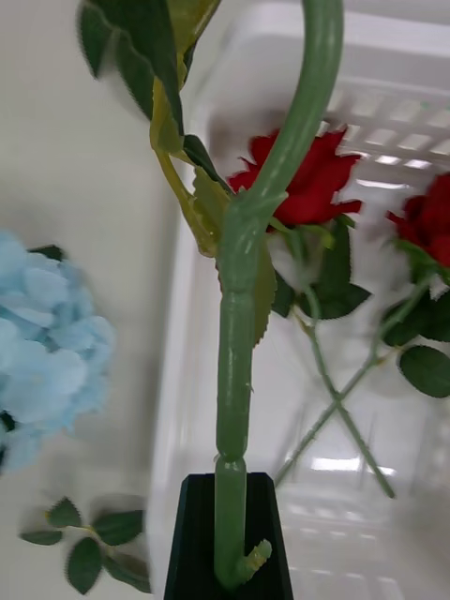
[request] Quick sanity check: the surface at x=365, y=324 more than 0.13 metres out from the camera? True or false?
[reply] true
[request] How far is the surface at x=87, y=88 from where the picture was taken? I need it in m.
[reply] Its depth is about 0.290 metres.
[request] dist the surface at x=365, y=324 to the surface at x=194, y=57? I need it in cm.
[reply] Around 25.4 centimetres.
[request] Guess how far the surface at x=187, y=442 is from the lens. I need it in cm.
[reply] Looks like 31.7 centimetres.
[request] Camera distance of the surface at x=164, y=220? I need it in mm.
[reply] About 301 millimetres.
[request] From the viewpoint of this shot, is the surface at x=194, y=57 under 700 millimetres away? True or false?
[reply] true
